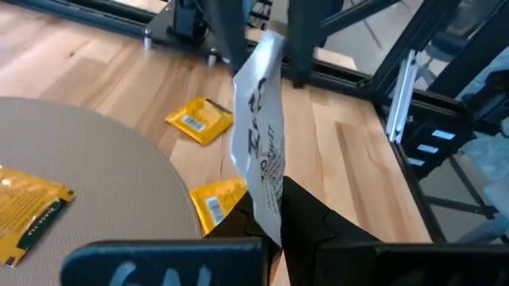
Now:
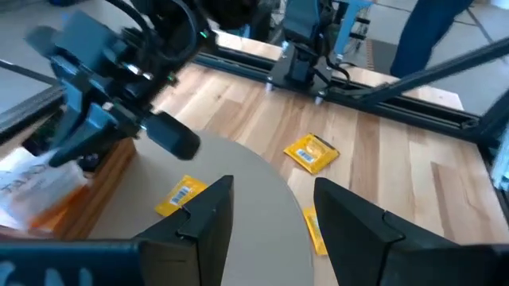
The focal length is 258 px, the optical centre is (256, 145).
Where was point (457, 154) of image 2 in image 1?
[356, 113]
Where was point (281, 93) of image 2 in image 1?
[165, 52]
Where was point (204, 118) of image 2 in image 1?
[44, 81]
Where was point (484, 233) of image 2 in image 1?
[385, 186]
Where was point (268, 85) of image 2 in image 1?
[146, 41]
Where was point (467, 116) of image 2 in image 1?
[361, 75]
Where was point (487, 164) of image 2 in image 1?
[382, 120]
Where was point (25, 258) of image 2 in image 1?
on the gripper
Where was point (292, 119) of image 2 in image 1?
[177, 82]
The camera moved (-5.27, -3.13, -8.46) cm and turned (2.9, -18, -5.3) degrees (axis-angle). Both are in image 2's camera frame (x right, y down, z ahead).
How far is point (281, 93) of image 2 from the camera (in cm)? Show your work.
In image 1: (165, 52)
Lens distortion: small
With the camera's turn undone = (165, 52) rotated by (-2.9, 18, 5.3) degrees = (258, 67)
Shift in y = 67 - 93 = -26 px
Pixels from centre = 67 - 145 = -78 px
Depth = (focal length * move down - pixels from centre * move ahead) / shift = (258 * (-3.13) - (-78) * (-8.46)) / (-26) = (-807.54 - 659.88) / (-26) = -1467.42 / (-26) = 56.4 cm
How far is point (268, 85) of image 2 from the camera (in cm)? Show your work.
In image 1: (146, 41)
Lens distortion: small
With the camera's turn undone = (146, 41) rotated by (-2.9, 18, 5.3) degrees = (242, 57)
Shift in y = 57 - 85 = -28 px
Pixels from centre = 57 - 145 = -88 px
Depth = (focal length * move down - pixels from centre * move ahead) / shift = (258 * (-3.13) - (-88) * (-8.46)) / (-28) = (-807.54 - 744.48) / (-28) = -1552.02 / (-28) = 55.4 cm
